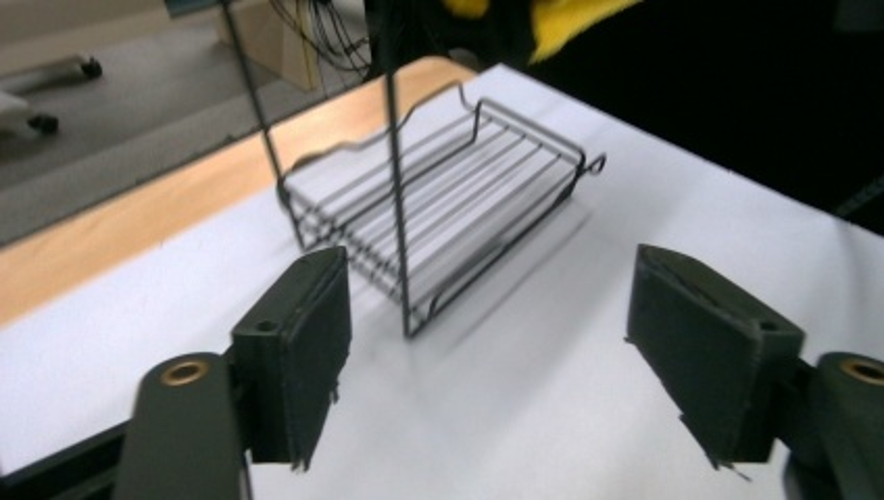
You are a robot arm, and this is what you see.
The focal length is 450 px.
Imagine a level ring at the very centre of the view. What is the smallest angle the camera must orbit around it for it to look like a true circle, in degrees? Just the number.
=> 42
